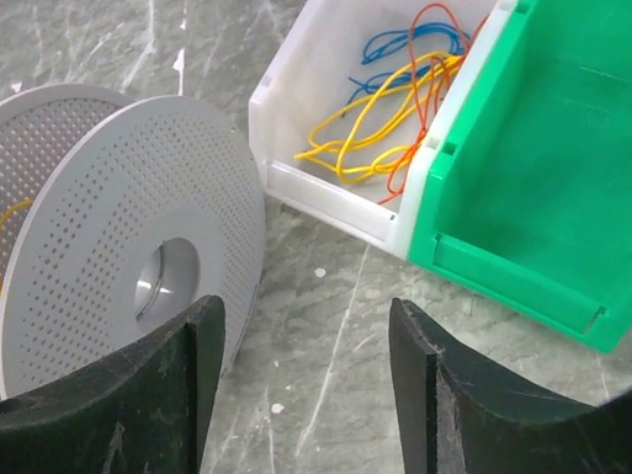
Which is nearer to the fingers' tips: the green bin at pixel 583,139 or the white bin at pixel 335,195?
the white bin
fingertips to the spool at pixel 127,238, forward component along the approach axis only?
roughly 7.7 cm
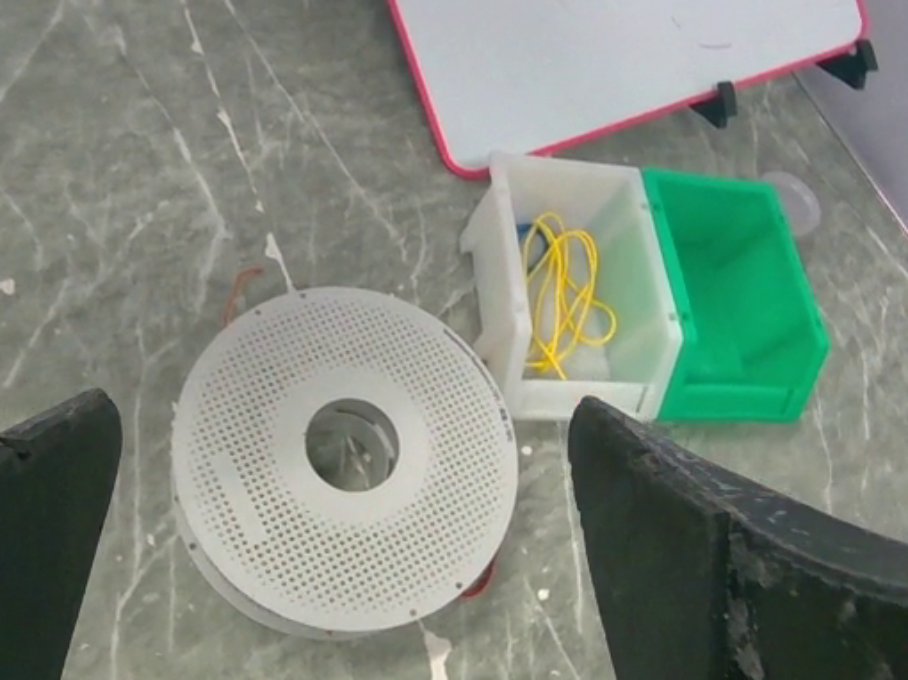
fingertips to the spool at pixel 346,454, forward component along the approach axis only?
roughly 16.5 cm
